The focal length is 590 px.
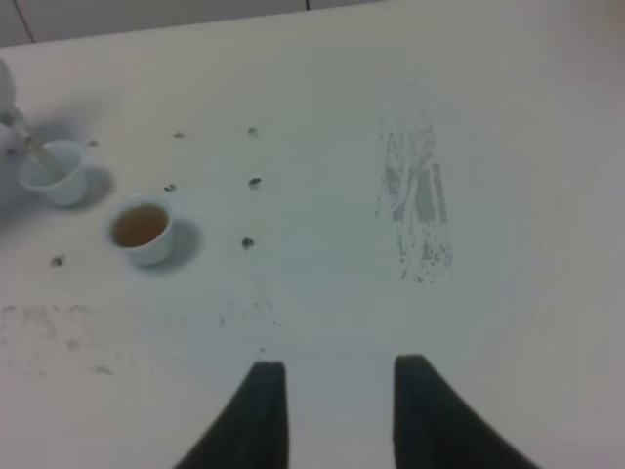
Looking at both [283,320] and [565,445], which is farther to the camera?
[283,320]

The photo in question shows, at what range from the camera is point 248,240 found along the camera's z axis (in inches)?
18.85

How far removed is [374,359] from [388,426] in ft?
0.153

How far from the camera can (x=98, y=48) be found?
0.697m

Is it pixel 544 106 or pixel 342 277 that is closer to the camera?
pixel 342 277

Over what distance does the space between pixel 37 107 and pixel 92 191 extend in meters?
0.163

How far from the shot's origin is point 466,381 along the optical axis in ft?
1.249

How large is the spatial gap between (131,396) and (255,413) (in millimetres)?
341

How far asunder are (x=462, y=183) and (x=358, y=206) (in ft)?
0.289

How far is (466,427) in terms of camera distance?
0.289ft

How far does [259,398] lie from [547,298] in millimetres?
358

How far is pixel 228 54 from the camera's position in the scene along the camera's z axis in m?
0.654

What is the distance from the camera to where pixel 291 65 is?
625mm

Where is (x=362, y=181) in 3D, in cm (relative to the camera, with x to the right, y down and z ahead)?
(4.4, -4.9, 50.5)

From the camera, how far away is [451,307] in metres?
0.416

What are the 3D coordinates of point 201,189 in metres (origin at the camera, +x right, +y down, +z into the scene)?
(-0.098, -0.044, 0.524)

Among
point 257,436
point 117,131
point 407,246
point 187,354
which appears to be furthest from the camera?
point 117,131

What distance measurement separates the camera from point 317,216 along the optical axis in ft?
1.593

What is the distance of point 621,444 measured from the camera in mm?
345

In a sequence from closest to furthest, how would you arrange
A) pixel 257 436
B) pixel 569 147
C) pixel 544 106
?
1. pixel 257 436
2. pixel 569 147
3. pixel 544 106

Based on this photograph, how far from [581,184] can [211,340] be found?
314 millimetres

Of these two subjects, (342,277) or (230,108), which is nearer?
(342,277)

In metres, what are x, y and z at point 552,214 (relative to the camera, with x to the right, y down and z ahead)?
(0.186, -0.018, 0.458)
